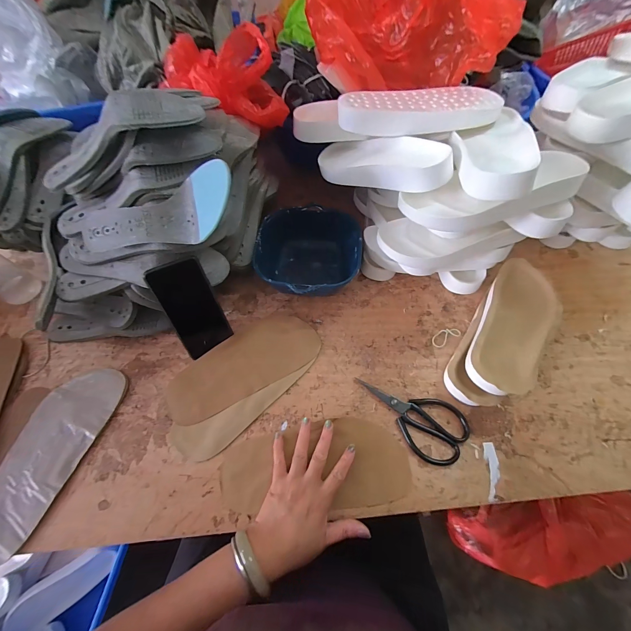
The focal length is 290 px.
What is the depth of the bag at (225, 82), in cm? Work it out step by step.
Edge pixels: (162, 85), (270, 86)
Actual size across the view ≈ 18.3 cm
Apparent size = √((270 - 162)² + (86 - 85)²) = 108 px
Depth = focal length · actual size / apparent size = 290 · 18.3 / 108 = 49.1 cm
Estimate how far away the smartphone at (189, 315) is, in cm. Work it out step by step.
Edge pixels: (168, 264), (216, 346)
Actual size across the view ≈ 14.7 cm
Apparent size = √((216 - 168)² + (346 - 264)²) = 95 px
Depth = focal length · actual size / apparent size = 290 · 14.7 / 95 = 44.9 cm
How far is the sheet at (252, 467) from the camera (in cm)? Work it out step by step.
Edge pixels: (219, 477), (408, 456)
Actual size across the view ≈ 26.7 cm
Apparent size = √((408 - 219)² + (477 - 456)²) = 190 px
Depth = focal length · actual size / apparent size = 290 · 26.7 / 190 = 40.8 cm
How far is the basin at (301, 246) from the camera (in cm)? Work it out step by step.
Edge pixels: (253, 252), (362, 252)
Actual size across the view ≈ 20.5 cm
Apparent size = 362 - 253 = 109 px
Depth = focal length · actual size / apparent size = 290 · 20.5 / 109 = 54.5 cm
